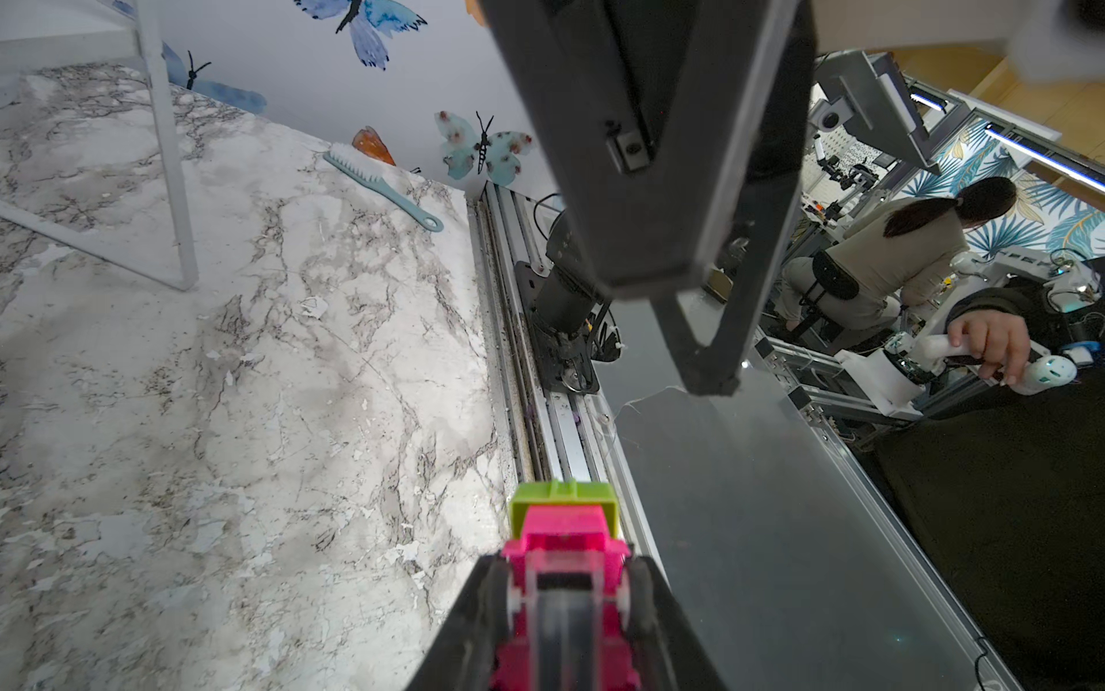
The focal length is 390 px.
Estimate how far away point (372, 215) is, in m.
0.455
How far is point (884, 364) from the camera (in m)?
0.767
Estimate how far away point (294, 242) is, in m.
0.375
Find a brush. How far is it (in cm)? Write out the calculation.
Position in the image: (351, 162)
Edge pixels: (331, 147), (441, 222)
Size in the image = √((441 − 331)² + (222 − 147)²) = 133 px
Physical size ≈ 16.2 cm
Depth = focal length × physical size ÷ size in the image = 390 × 16.2 ÷ 133 = 47.5 cm
